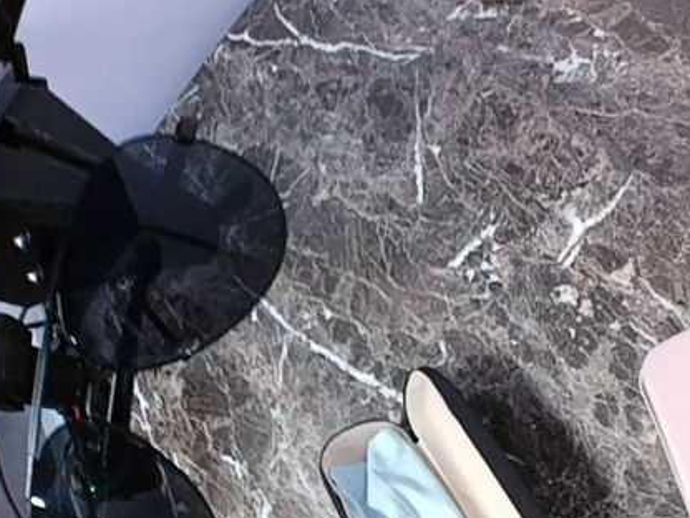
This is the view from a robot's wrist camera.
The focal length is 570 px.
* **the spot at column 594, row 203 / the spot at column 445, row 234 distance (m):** 0.100
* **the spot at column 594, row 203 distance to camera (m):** 0.317
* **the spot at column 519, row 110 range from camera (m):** 0.367
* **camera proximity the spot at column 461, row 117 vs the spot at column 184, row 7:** spot at column 461, row 117
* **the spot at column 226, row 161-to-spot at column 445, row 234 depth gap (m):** 0.229
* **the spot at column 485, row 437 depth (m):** 0.263
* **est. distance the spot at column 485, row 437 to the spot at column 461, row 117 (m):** 0.229
